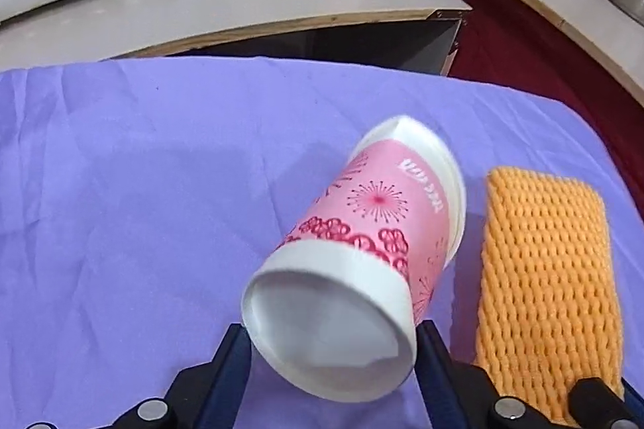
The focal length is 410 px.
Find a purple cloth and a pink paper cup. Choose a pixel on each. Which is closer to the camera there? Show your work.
Purple cloth: at (30, 226), depth: about 18.0 cm
Pink paper cup: at (362, 272), depth: about 9.7 cm
Comparison: 9.7 < 18.0
Closer: pink paper cup
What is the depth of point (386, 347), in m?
0.10
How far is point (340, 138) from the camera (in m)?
0.25
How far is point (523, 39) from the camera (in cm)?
50.5
